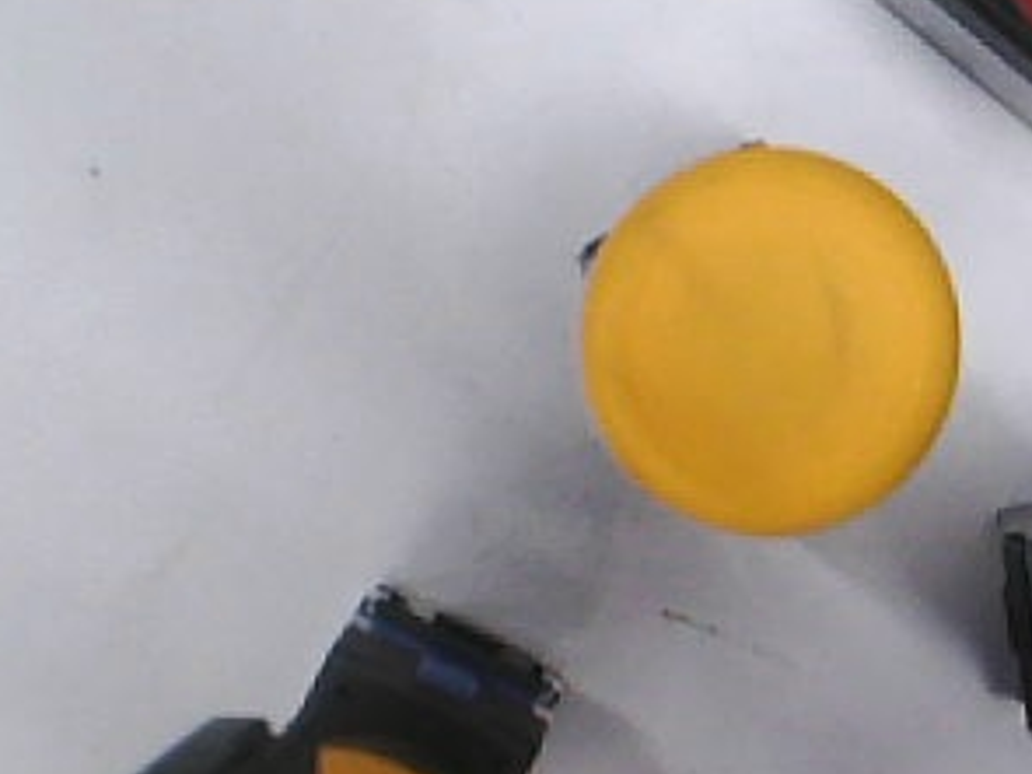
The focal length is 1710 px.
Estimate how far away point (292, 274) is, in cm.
23.8
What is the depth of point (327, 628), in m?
0.244
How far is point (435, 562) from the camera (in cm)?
24.4
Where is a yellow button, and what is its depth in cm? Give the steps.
Position in the image: (771, 334)
Opposite edges: (769, 148), (769, 534)
Span in the image = 534 - 148 = 386 px
Actual span: about 3.8 cm
Depth = focal length * actual span / span in the image = 1710 * 3.8 / 386 = 16.8 cm
